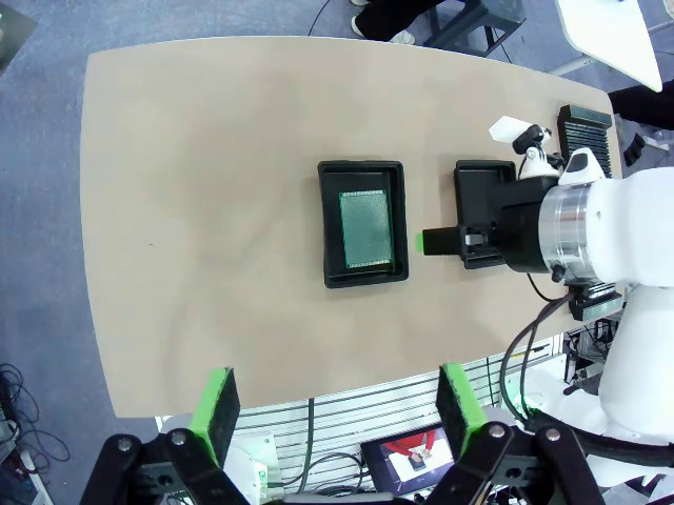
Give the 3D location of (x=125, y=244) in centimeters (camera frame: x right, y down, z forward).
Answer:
(-31.5, -1.9, 50.4)

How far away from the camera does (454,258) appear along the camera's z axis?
0.655 meters

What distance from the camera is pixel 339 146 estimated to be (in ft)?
1.915

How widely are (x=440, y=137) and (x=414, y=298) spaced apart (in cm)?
28.8

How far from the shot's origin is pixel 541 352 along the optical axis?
0.911 meters

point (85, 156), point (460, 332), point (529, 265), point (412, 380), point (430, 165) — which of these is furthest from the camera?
point (412, 380)

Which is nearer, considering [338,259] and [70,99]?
[338,259]

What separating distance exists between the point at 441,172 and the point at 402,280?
20.7 cm

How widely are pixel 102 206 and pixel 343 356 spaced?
1.478 feet

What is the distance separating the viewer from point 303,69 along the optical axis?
1.832ft

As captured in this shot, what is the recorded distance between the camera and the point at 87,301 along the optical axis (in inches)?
49.60

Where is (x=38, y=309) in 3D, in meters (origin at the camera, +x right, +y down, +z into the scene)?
(-1.223, 0.216, 1.196)

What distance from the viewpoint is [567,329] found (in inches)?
29.82

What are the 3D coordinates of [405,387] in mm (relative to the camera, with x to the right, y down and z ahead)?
(153, 291, 803)

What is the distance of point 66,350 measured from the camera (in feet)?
4.076

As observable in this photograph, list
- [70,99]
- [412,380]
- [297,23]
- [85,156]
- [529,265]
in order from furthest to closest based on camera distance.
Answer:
1. [297,23]
2. [70,99]
3. [412,380]
4. [85,156]
5. [529,265]

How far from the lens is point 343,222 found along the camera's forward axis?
1.948 feet

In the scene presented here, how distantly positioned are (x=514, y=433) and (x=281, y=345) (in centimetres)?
51.2

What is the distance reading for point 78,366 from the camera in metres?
1.259

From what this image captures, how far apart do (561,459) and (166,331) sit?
0.557m

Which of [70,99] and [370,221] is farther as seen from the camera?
[70,99]

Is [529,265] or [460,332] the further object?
[460,332]

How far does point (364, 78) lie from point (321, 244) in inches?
11.39
